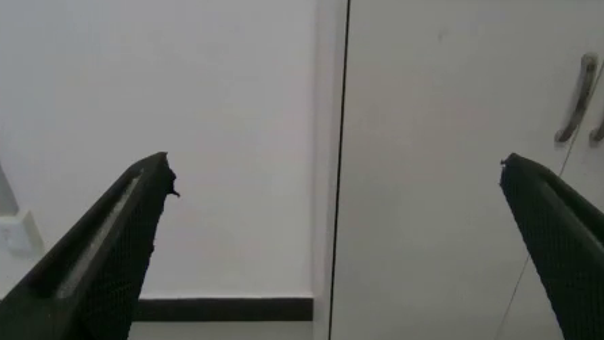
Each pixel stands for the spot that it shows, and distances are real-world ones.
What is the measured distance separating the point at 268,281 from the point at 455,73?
1.561 ft

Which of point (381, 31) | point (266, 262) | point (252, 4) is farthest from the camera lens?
point (266, 262)

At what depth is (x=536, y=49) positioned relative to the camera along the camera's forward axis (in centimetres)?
30.8

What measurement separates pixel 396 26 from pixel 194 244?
0.46m

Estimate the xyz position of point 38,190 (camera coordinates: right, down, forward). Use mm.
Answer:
(-354, 27, 584)

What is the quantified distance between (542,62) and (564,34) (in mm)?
22

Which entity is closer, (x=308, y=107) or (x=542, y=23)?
(x=542, y=23)

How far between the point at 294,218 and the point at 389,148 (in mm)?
309

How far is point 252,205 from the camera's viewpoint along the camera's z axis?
2.006ft

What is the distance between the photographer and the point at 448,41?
30.0 cm

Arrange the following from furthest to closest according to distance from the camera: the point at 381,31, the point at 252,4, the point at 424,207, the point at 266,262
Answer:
the point at 266,262 > the point at 252,4 > the point at 424,207 > the point at 381,31

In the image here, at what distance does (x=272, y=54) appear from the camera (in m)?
0.51

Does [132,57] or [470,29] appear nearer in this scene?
[470,29]

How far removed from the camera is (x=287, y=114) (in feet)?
1.79

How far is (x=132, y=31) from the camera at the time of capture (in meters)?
0.49

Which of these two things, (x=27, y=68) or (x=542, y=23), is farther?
(x=27, y=68)

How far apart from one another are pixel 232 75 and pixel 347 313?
0.979ft

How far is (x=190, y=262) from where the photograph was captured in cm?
65.9

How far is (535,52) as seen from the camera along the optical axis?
1.013ft

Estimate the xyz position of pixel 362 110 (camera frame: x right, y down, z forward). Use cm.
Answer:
(4.3, -4.3, 32.0)

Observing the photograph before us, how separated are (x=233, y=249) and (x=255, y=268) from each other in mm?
50

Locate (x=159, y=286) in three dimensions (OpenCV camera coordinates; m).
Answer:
(-0.224, 0.182, 0.679)

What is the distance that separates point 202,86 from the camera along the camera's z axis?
0.53m
